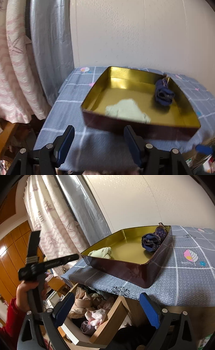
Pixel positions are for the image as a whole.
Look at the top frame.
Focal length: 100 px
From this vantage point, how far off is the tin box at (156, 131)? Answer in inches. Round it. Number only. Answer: 6
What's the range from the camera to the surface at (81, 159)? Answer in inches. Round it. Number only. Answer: 5
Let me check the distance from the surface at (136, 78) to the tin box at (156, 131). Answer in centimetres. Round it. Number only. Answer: 29
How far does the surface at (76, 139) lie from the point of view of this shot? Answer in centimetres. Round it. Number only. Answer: 16
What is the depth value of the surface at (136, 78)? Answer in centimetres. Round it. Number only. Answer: 41
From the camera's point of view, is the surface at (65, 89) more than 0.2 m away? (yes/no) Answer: yes
